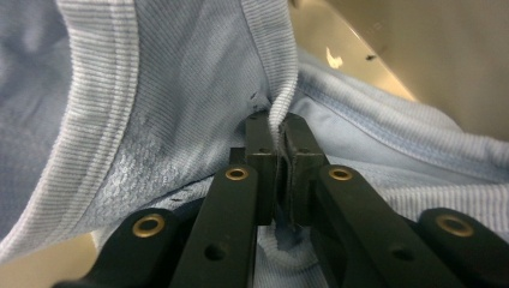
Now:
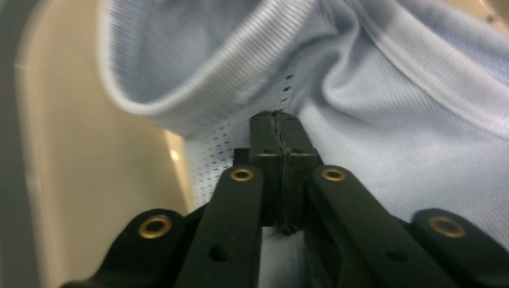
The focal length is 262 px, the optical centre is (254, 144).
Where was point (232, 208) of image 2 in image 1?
on the gripper
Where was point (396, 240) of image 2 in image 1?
on the gripper
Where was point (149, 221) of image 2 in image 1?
on the gripper
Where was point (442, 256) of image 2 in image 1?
on the gripper
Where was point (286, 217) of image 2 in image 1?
on the gripper
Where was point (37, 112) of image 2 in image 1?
out of view
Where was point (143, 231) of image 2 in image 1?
on the gripper
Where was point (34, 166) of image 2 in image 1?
out of view
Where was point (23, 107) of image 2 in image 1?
out of view
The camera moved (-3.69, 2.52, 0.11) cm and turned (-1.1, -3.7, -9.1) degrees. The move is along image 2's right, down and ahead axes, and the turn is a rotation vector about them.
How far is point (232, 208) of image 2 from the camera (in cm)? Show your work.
In image 1: it moves with the camera, so can't triangulate
Depth ≈ 6.3 cm
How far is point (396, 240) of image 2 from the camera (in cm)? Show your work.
In image 1: it moves with the camera, so can't triangulate
Depth ≈ 5.3 cm
